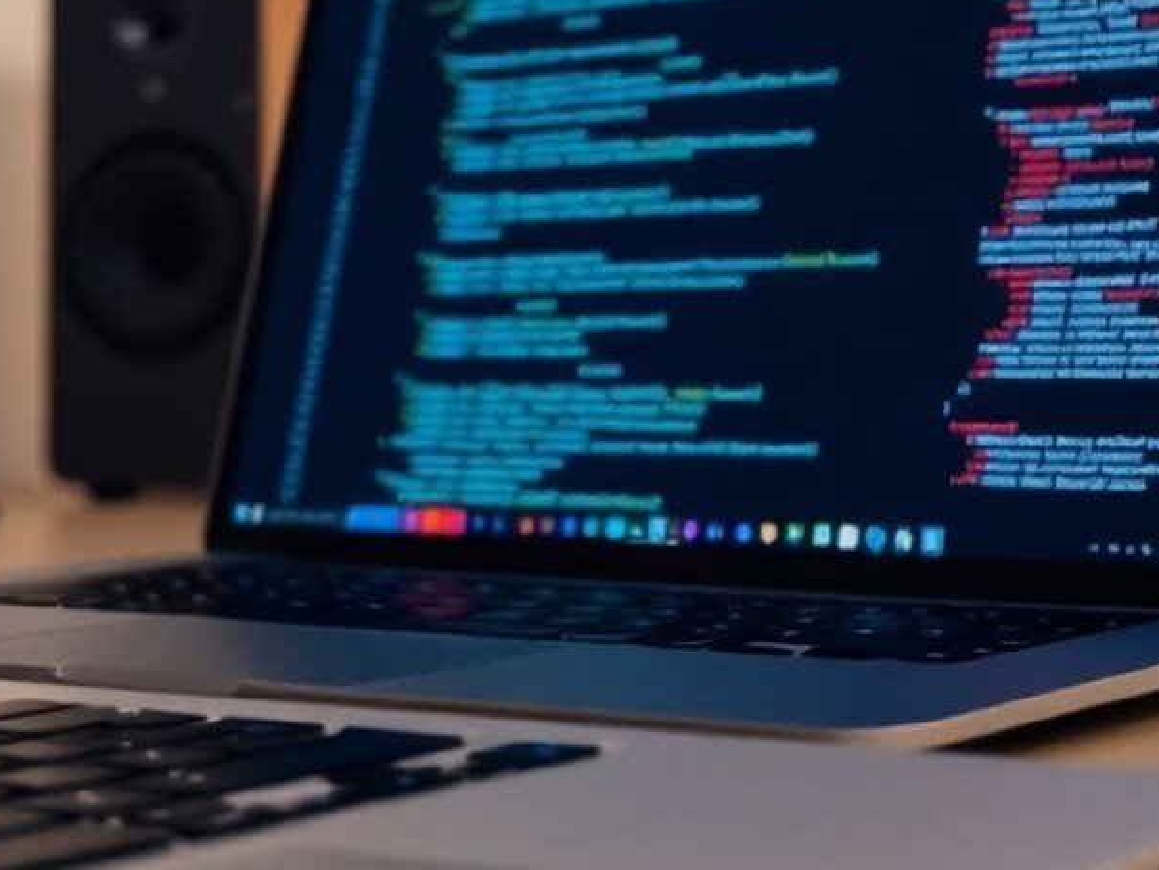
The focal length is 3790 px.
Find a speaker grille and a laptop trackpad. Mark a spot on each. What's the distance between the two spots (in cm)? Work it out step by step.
Speaker grille: at (156, 244), depth ≈ 151.1 cm
Laptop trackpad: at (223, 654), depth ≈ 80.5 cm
Difference across the image ≈ 13.7 cm
Depth difference = 151.1 - 80.5 = 70.6 cm
Total distance = √(difference across the image² + depth difference²) = √(13.7² + 70.6²) = 71.9 cm
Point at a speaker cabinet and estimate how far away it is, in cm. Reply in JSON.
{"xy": [159, 188], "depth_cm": 149.7}
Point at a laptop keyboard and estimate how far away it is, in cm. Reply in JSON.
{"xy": [575, 616], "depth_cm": 85.8}
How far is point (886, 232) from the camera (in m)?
0.938
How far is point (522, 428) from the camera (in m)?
1.002
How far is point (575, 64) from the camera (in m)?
1.022
